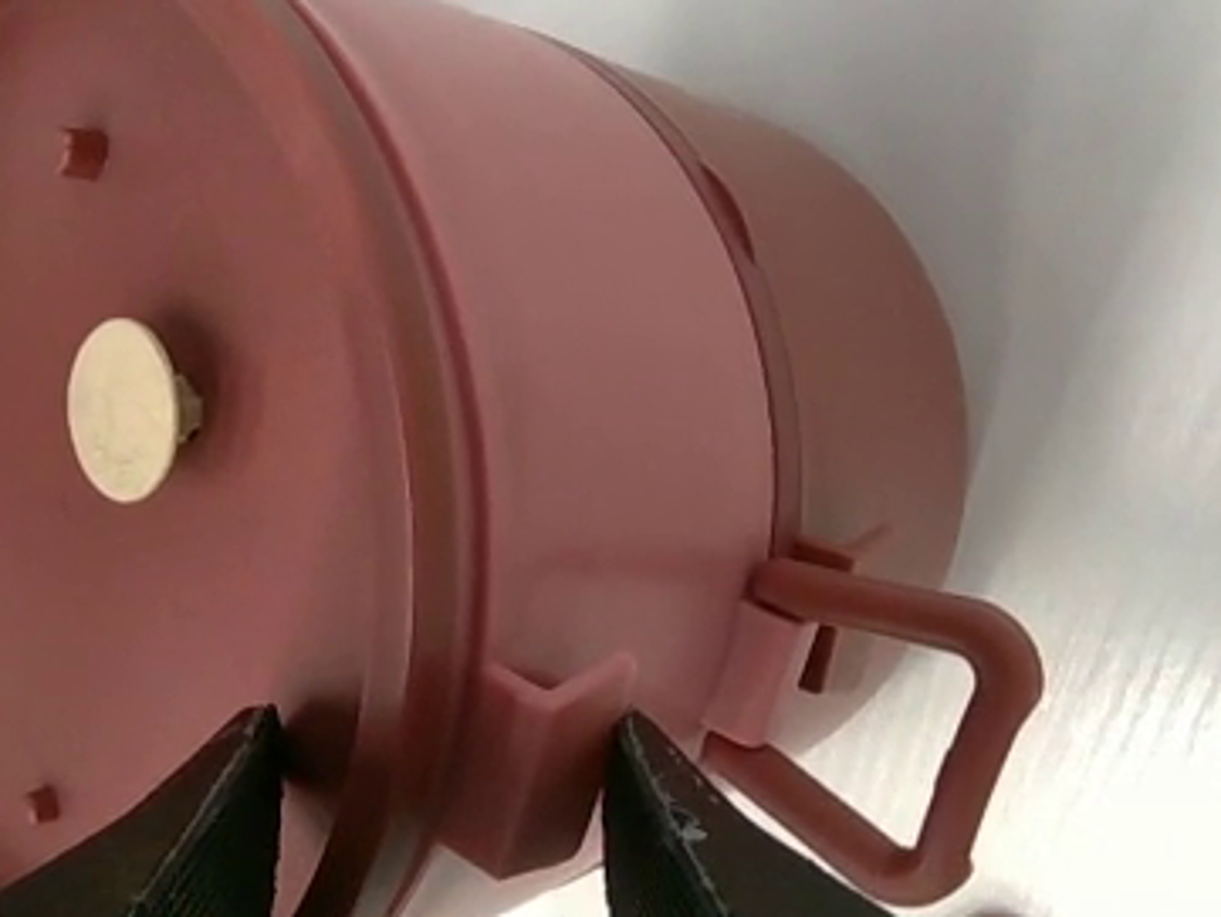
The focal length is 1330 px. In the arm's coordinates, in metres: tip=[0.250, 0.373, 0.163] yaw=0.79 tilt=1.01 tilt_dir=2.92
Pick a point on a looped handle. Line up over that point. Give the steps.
Looped handle: pixel (911, 874)
Where the gripper would land: (436, 725)
Gap right in the image: about 0.042 m
Gap up in the image: about -0.018 m
Image right, in the arm's axes = (cos(yaw), sin(yaw)) = (cos(0.79), sin(0.79)) = (0.704, 0.710)
Image up, in the arm's axes = (-sin(yaw), cos(yaw)) = (-0.710, 0.704)
Move = gap right * image right + gap up * image up = 0.042 * (0.704, 0.710) + (-0.018) * (-0.710, 0.704) = (0.042, 0.017) m
New position = tip + move = (0.250, 0.373) + (0.042, 0.017) = (0.292, 0.390) m
Distance to move = sqrt(0.042^2 + 0.017^2) = 0.045 m
Lined up already (within 0.02 m)? 0.045 >= 0.02, so no
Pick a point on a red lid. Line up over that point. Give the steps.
Red lid: pixel (76, 126)
Where the gripper would land: (436, 725)
Gap right in the image: about -0.049 m
Gap up in the image: about 0.071 m
Image right, in the arm's axes = (cos(yaw), sin(yaw)) = (cos(0.79), sin(0.79)) = (0.704, 0.710)
Image up, in the arm's axes = (-sin(yaw), cos(yaw)) = (-0.710, 0.704)
Move = gap right * image right + gap up * image up = -0.049 * (0.704, 0.710) + 0.071 * (-0.710, 0.704) = (-0.085, 0.015) m
New position = tip + move = (0.250, 0.373) + (-0.085, 0.015) = (0.165, 0.388) m
Distance to move = sqrt((-0.085)^2 + 0.015^2) = 0.086 m
Lined up already (within 0.02 m)? 0.086 >= 0.02, so no
